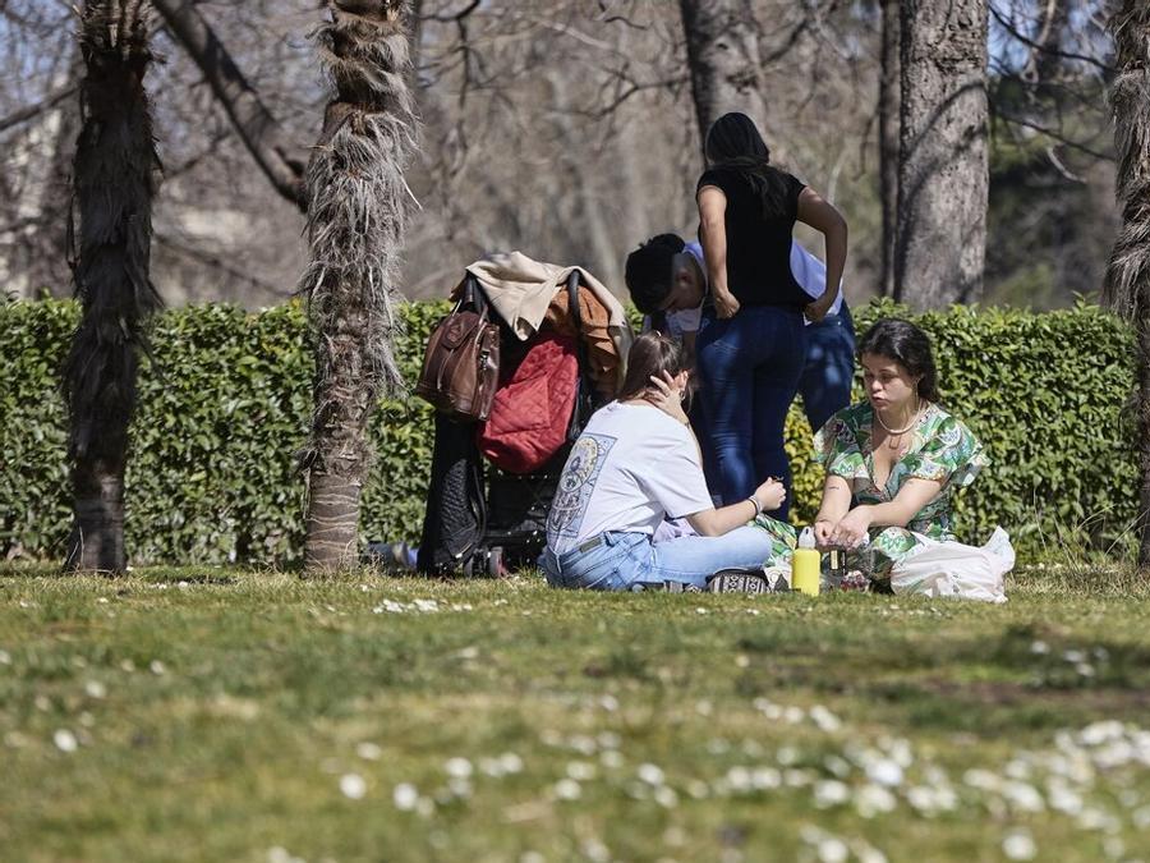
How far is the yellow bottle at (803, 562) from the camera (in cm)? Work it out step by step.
Endpoints: (809, 527), (805, 594)
Physical size ≈ 27.6 cm
Apparent size = √((809 − 805)² + (594 − 527)²) = 67 px
Focal length ≈ 3630 px
Distance = focal length × physical size / apparent size = 3630 × 27.6 / 67 = 1495.3 cm
